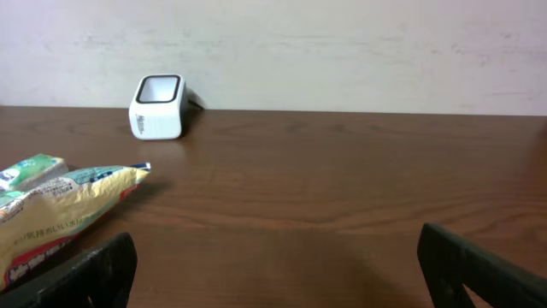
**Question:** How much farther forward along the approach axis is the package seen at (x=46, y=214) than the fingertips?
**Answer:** Along the tool axis, the package seen at (x=46, y=214) sits beyond the tool tip by 13.0 centimeters.

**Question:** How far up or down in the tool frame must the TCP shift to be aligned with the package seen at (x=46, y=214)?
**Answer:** In gripper coordinates, the vertical correction needed to align with the package seen at (x=46, y=214) is 8.3 centimeters down.

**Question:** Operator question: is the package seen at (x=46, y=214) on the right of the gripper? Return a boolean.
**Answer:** false

